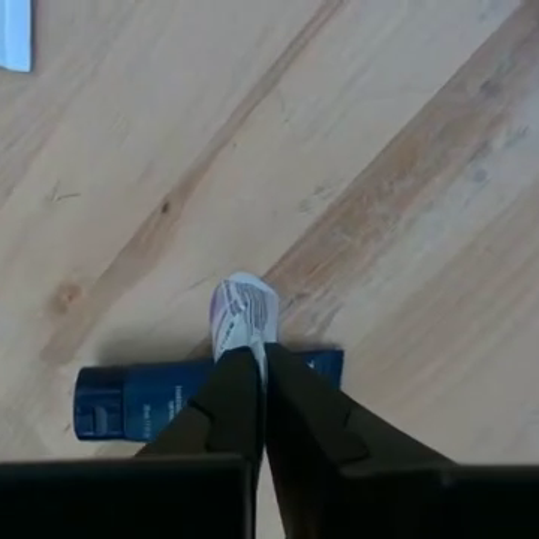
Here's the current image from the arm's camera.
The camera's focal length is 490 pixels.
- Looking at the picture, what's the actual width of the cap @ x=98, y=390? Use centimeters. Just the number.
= 1.9
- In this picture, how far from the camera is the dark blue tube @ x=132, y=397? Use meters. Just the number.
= 0.183
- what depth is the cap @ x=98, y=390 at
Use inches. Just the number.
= 7.3
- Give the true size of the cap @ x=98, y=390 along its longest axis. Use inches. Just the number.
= 1.1
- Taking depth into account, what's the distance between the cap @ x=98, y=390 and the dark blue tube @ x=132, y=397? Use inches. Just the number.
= 0.5
